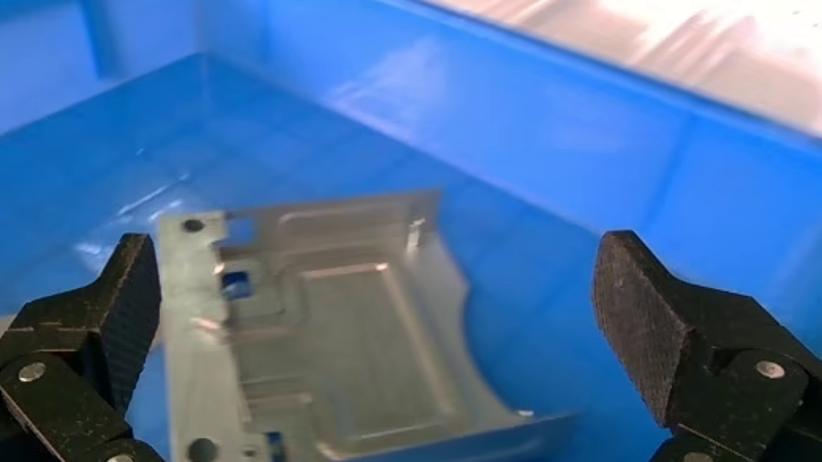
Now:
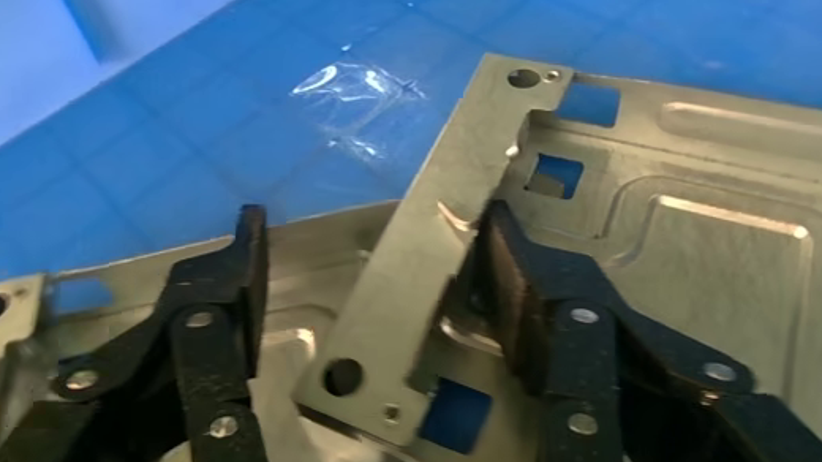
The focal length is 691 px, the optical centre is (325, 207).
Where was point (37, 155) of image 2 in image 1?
out of view
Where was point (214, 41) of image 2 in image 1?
out of view
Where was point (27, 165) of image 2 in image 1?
out of view
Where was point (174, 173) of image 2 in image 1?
out of view
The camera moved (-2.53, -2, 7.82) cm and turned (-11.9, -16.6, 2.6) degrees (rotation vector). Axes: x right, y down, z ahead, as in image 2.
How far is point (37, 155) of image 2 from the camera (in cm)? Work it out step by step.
Match in image 1: out of view, so can't triangulate
Estimated depth: about 24.7 cm
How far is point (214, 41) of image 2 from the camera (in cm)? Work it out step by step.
Match in image 1: out of view, so can't triangulate
Estimated depth: about 27.2 cm
